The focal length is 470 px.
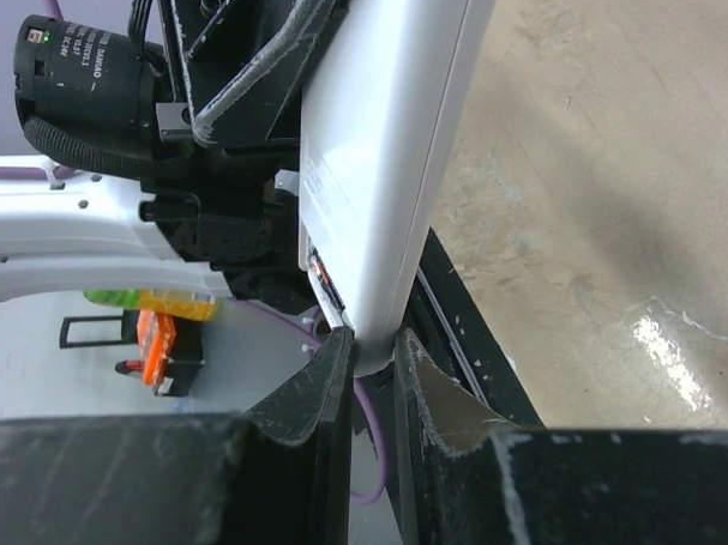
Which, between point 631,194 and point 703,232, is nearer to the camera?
point 703,232

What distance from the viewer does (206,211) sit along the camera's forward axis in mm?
262

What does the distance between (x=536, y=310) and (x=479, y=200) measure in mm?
107

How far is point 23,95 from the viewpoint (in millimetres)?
198

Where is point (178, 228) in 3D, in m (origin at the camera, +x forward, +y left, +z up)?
(0.281, 0.109, 0.026)

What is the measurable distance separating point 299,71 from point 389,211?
4.1 centimetres

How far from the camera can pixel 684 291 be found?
0.239 meters

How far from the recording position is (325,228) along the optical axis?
0.134 m

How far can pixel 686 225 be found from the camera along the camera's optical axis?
24.5 cm

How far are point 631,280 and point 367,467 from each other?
261mm

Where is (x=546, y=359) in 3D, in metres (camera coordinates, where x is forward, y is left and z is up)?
(0.295, -0.116, -0.056)

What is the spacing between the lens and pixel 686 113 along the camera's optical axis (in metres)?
0.257

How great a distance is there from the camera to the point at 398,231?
3.97 inches

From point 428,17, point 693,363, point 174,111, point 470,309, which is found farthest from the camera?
point 470,309

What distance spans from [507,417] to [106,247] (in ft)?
0.950

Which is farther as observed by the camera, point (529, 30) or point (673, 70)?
point (529, 30)

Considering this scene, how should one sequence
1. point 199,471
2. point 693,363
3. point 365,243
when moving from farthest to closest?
point 693,363, point 365,243, point 199,471

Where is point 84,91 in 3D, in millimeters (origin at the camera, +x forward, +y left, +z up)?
(203, 118, 77)

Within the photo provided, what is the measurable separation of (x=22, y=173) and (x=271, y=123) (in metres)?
0.230

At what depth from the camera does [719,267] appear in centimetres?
22.8

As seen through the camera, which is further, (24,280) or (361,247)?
(24,280)

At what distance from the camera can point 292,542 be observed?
0.055 metres

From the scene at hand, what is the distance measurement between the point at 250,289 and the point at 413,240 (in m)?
0.271
